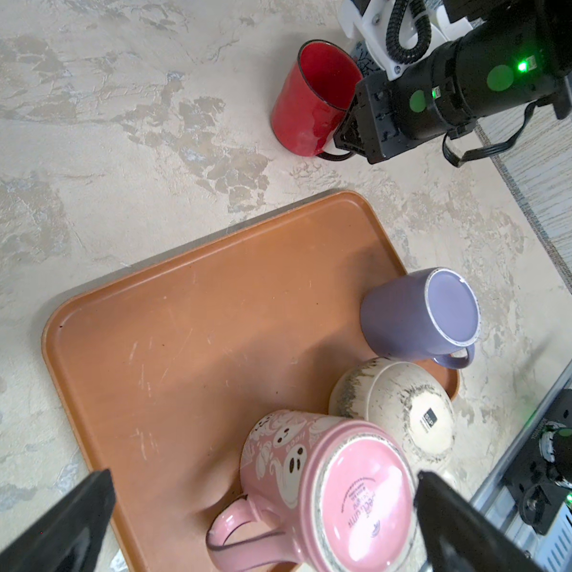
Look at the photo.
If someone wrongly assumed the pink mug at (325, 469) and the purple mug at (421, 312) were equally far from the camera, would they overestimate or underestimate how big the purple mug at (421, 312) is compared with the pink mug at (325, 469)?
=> Underestimate
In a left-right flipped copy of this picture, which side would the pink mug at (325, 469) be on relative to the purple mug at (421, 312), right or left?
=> Right
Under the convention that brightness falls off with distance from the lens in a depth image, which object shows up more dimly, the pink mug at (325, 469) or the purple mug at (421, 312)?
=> The purple mug
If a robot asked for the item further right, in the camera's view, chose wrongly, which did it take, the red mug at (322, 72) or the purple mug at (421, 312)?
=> The red mug
